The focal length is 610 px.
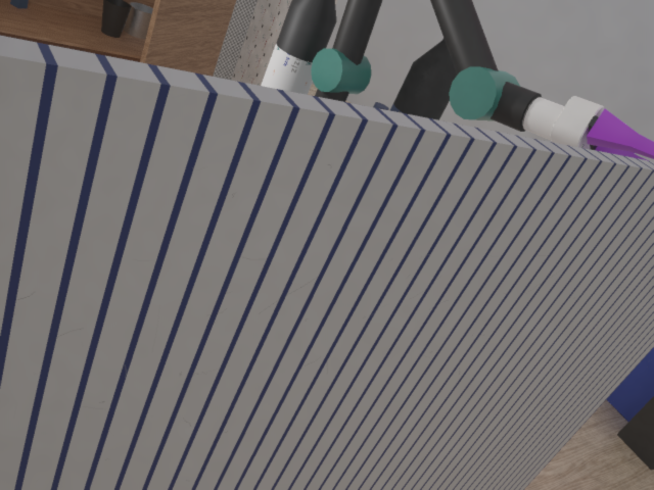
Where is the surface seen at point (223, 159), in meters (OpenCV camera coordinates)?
(-0.052, -0.043, 0.302)

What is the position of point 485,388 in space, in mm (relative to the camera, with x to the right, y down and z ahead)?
(178, 161, 681)

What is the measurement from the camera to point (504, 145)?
410mm

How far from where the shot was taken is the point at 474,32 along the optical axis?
82.9 cm

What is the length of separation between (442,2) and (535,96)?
18.9 centimetres

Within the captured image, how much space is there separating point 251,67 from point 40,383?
2.231 m

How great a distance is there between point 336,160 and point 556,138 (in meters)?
0.506

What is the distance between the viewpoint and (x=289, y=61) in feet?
3.570

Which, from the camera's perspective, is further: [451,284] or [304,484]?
[304,484]

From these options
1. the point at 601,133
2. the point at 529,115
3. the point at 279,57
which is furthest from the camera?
the point at 279,57

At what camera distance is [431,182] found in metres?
0.396

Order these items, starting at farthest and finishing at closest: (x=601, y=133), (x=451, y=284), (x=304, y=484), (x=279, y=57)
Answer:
(x=279, y=57)
(x=601, y=133)
(x=304, y=484)
(x=451, y=284)

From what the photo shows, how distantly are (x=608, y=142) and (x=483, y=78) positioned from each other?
181 millimetres

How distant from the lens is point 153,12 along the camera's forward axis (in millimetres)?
1528

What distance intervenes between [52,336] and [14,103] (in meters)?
0.135

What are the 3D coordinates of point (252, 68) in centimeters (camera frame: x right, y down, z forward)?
(-29.5, -70.1, 241.5)

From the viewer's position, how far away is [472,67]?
31.84 inches

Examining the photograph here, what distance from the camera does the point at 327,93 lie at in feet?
3.349

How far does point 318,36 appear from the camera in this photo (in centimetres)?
106.8

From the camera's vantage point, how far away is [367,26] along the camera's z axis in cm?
97.1

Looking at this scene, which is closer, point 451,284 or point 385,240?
point 385,240

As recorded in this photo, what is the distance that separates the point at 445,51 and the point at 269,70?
0.320 m
